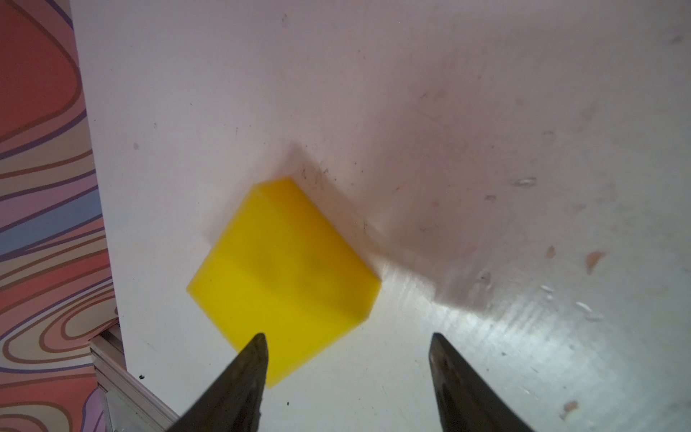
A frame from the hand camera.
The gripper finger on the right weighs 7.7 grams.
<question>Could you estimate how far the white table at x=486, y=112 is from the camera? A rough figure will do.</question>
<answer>0.09 m.</answer>
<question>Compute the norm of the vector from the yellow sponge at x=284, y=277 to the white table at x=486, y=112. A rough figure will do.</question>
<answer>0.10 m.</answer>
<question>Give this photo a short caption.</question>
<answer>Yellow block on a worn white surface</answer>
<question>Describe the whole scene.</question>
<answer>A plain yellow block sits on a scuffed, pale surface with chips and marks on it. Two dark gripper fingers reach in from the bottom edge. A colourful swirling pattern runs down the left side.</answer>
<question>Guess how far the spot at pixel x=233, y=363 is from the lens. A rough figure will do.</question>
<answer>0.08 m.</answer>
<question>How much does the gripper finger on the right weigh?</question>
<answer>7.7 grams</answer>
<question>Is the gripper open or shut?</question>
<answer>Open</answer>
